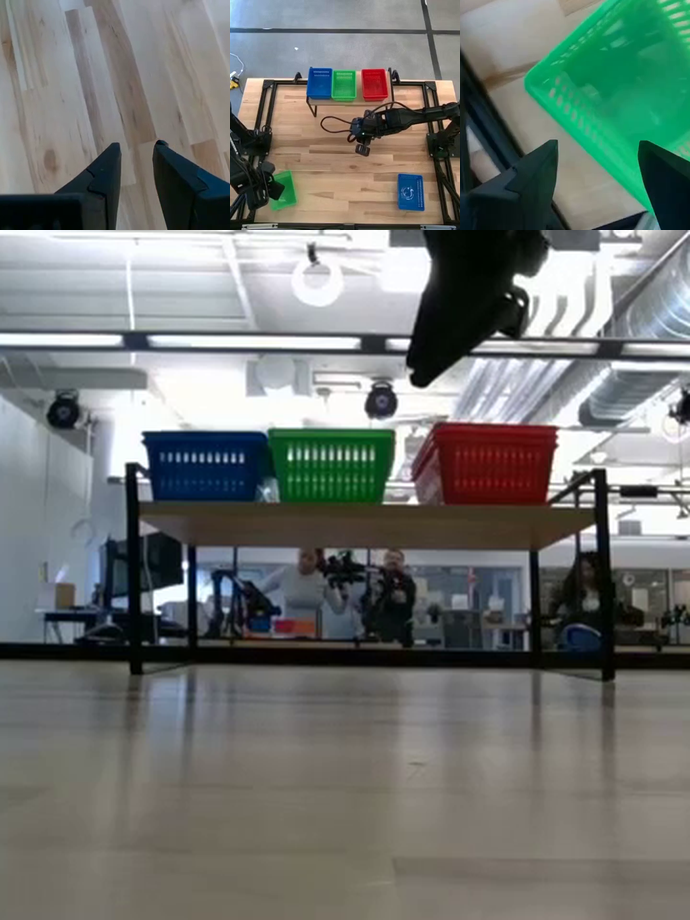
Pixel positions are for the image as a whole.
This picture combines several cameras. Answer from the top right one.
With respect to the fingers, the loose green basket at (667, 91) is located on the right.
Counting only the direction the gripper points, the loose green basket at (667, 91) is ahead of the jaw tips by 83mm.
